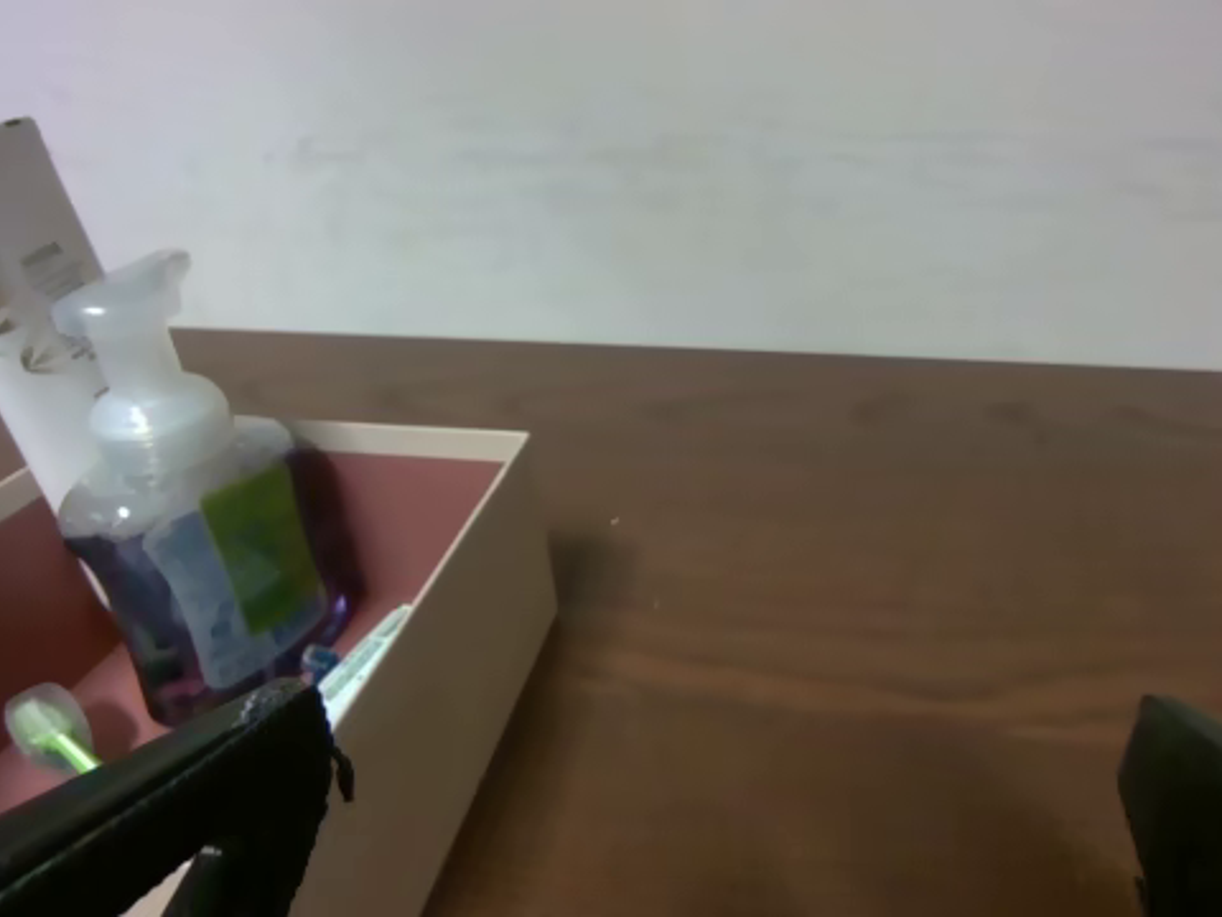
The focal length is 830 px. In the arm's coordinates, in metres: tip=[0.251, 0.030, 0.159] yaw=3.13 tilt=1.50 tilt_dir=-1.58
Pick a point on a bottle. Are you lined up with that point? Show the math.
Bottle: pixel (176, 520)
Going straight down, the gripper lands: below the image
Error right in the image: about -0.187 m
Error up in the image: about 0.163 m
Image right, in the arm's axes = (cos(yaw), sin(yaw)) = (cos(3.13), sin(3.13)) = (-1.000, 0.012)
Image up, in the arm's axes = (-sin(yaw), cos(yaw)) = (-0.012, -1.000)
Move = error right * image right + error up * image up = -0.187 * (-1.000, 0.012) + 0.163 * (-0.012, -1.000) = (0.185, -0.165) m
Goal = tip + move = (0.251, 0.030) + (0.185, -0.165) = (0.436, -0.135) m
Distance to move = sqrt(0.185^2 + (-0.165)^2) = 0.248 m
Lined up (within 0.02 m)? 0.248 >= 0.02, so no
